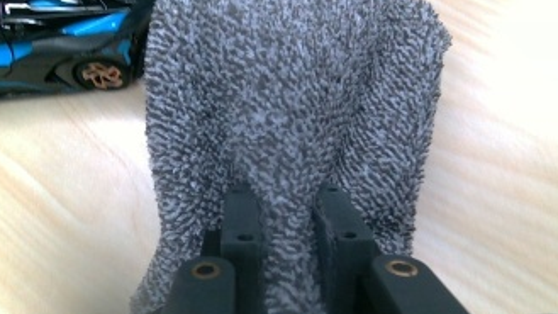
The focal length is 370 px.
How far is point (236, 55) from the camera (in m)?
0.09
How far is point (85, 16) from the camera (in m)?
0.15
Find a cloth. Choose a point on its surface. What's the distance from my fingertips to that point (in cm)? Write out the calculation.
Where the fingertips would meet: pixel (279, 211), depth ≈ 11.2 cm
Cloth: pixel (290, 95), depth ≈ 9.1 cm
Ahead = object depth - fingertip depth = 9.1 - 11.2 = -2.1 cm
Right of the fingertips ≈ 0.1 cm
Down from the fingertips ≈ -3.0 cm
Distance = √(ahead² + right² + down²) = √((-2.1)² + 0.1² + (-3.0)²) = 3.7 cm
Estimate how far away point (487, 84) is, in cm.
16.7
